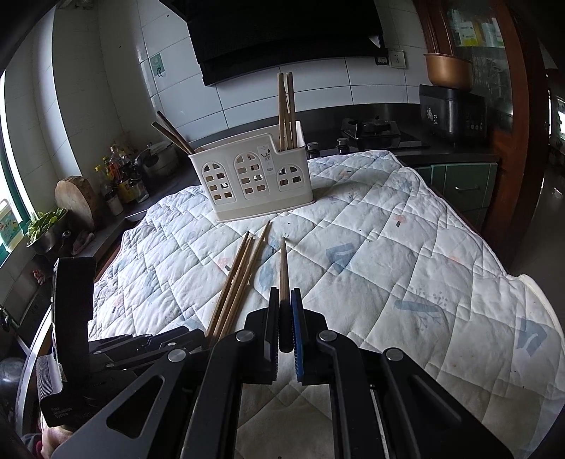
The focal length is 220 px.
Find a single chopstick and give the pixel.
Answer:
(283, 268)

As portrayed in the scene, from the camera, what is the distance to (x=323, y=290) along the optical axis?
23.6cm

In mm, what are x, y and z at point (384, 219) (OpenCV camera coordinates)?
(158, -32, 306)

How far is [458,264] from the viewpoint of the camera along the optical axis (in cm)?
20.3

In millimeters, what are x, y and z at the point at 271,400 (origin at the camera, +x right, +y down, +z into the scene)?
(-9, 139, 152)

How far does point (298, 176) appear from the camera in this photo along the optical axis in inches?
14.11

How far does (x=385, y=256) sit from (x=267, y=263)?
15.6cm

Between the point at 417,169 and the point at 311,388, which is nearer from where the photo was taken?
the point at 311,388

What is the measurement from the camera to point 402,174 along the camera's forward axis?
400mm

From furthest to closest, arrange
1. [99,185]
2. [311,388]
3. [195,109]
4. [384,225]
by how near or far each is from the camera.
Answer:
[195,109] → [99,185] → [384,225] → [311,388]

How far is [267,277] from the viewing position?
10.63 inches

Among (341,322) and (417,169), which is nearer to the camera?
(341,322)

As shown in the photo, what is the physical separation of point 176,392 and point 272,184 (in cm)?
34.4

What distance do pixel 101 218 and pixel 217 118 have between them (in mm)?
768

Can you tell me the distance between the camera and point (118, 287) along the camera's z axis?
1.080ft

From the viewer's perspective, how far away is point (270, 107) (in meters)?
0.952

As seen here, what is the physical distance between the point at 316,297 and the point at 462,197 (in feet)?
2.650

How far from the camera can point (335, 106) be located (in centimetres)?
93.1
